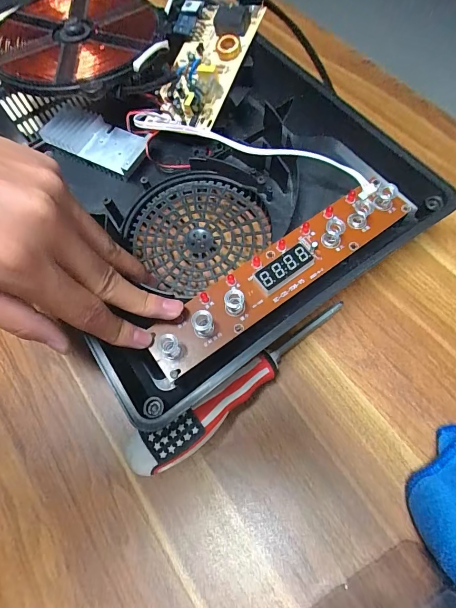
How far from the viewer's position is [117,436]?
0.248 m

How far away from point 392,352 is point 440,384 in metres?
0.039

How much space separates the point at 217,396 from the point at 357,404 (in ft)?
0.338

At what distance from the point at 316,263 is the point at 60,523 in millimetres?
247

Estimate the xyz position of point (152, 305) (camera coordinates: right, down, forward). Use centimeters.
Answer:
(-4.7, 0.1, 21.5)

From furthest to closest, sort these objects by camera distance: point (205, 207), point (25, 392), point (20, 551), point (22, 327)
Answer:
point (205, 207) > point (25, 392) > point (20, 551) > point (22, 327)

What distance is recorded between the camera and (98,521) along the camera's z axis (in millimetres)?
231

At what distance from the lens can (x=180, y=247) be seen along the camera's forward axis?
0.292 meters

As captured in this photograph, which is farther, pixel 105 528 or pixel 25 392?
pixel 25 392

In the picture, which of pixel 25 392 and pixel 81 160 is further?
pixel 81 160

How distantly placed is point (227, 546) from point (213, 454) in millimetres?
55

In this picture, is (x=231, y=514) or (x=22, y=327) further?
(x=231, y=514)

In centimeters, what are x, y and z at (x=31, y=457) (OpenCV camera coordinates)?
(-14.2, 11.0, 24.9)

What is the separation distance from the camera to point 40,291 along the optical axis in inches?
6.36

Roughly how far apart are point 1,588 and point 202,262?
0.257 m

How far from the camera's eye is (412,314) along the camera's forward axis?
0.894 feet

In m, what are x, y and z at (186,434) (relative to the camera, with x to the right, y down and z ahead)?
(-0.026, 0.082, 0.216)

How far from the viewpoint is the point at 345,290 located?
0.278 meters

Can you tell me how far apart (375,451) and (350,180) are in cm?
20.1

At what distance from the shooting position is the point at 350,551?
0.712 ft

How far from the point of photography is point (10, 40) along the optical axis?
0.318 m

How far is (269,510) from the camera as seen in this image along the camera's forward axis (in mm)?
228

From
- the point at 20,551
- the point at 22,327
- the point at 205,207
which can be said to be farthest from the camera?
the point at 205,207
